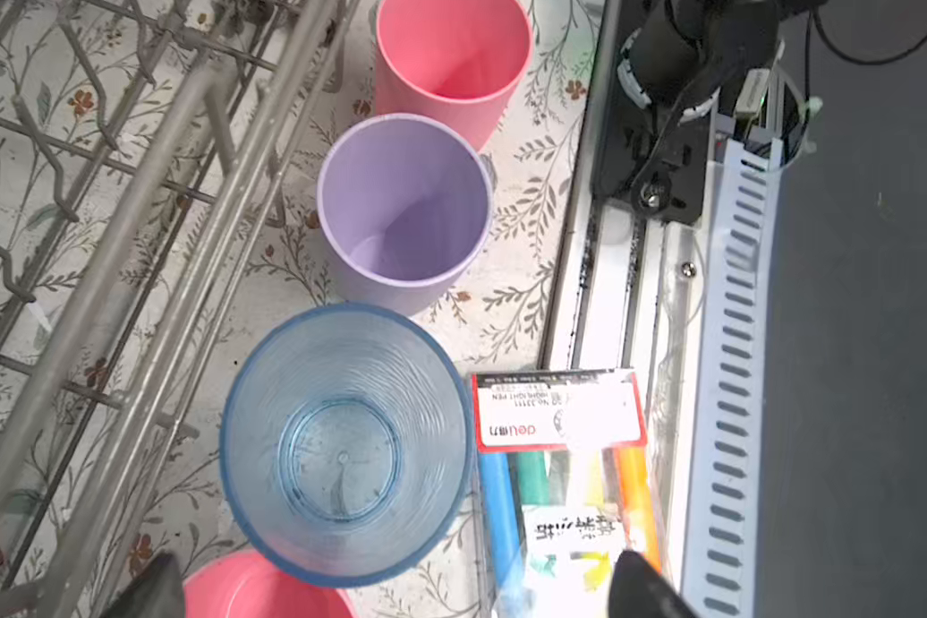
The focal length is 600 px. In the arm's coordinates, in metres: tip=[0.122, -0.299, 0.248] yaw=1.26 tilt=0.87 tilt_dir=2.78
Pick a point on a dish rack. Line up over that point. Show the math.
Dish rack: pixel (131, 226)
Spot straight below the gripper: (359, 541)
Error right in the image ≈ -0.060 m
Error up in the image ≈ 0.071 m
Image right, in the arm's axes = (cos(yaw), sin(yaw)) = (cos(1.26), sin(1.26)) = (0.306, 0.952)
Image up, in the arm's axes = (-sin(yaw), cos(yaw)) = (-0.952, 0.306)
Move = error right · image right + error up · image up = -0.060 · (0.306, 0.952) + 0.071 · (-0.952, 0.306) = (-0.086, -0.035) m
Target = tip + move = (0.122, -0.299) + (-0.086, -0.035) = (0.036, -0.334) m
Length of the move = √((-0.086)² + (-0.035)²) = 0.093 m
Already lined up (within 0.02 m)? 0.093 ≥ 0.02, so no
